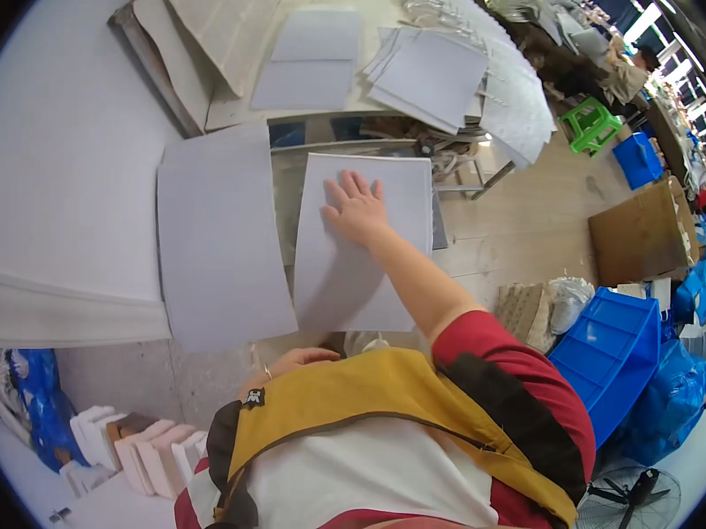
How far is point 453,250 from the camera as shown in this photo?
133.8 cm

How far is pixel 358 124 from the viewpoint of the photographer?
112.8 centimetres

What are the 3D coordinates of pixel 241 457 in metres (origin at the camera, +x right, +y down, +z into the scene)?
(-0.113, 0.194, 0.203)

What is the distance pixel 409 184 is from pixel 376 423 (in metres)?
0.463

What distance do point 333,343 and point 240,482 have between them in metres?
0.995

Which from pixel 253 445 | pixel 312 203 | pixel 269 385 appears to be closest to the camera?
pixel 253 445

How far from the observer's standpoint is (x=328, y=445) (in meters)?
0.208

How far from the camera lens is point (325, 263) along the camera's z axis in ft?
1.674

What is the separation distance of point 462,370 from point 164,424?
4.887 feet

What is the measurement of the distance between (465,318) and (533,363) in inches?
4.63

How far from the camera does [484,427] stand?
165 millimetres

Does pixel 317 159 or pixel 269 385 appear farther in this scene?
pixel 317 159

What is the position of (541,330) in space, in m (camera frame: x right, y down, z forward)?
(0.876, 0.314, 1.012)

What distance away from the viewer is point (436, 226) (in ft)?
1.768

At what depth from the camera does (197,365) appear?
1.132m

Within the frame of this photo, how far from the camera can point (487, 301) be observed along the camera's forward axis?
1.294 metres

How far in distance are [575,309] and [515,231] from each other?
0.739m

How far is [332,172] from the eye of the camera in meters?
0.540

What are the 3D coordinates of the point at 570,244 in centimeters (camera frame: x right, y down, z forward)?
(182.9, -15.9, 173.3)

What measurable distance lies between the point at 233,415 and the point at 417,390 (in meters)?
0.210

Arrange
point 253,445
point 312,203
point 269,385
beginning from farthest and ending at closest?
point 312,203, point 269,385, point 253,445

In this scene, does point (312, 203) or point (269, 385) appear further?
point (312, 203)
